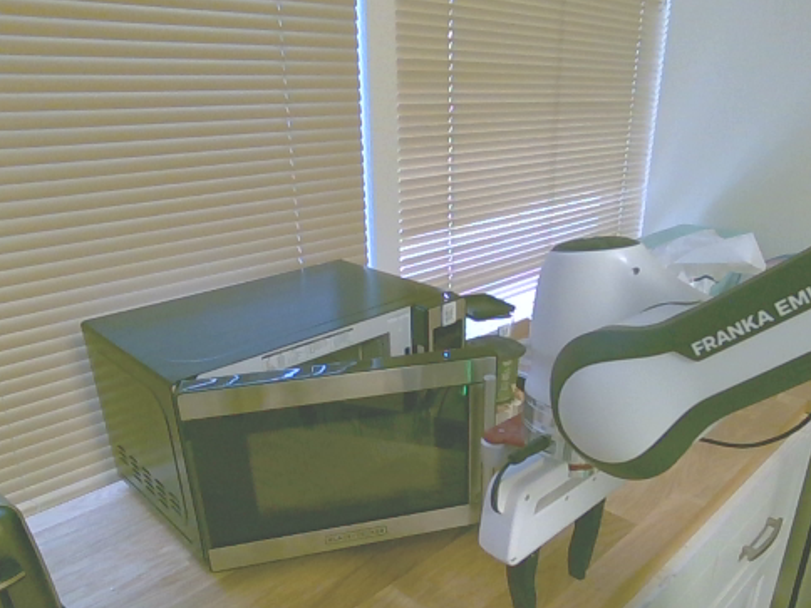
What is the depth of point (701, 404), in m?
0.378
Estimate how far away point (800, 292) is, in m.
0.338
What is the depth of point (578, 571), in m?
0.675
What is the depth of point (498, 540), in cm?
53.9
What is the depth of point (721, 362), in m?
0.367
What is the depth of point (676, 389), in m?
0.383
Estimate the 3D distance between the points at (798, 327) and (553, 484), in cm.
25.5
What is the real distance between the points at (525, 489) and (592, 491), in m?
0.113
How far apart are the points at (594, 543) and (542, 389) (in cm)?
20.8
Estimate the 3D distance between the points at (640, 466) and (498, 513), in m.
0.156
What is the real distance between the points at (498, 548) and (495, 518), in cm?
2.5
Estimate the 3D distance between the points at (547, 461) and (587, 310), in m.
0.134
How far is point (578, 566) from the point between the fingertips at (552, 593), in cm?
4.1
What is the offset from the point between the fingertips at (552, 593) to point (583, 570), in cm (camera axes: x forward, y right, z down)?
1.6, 3.5, -1.8
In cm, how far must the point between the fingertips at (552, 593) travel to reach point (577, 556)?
4.6
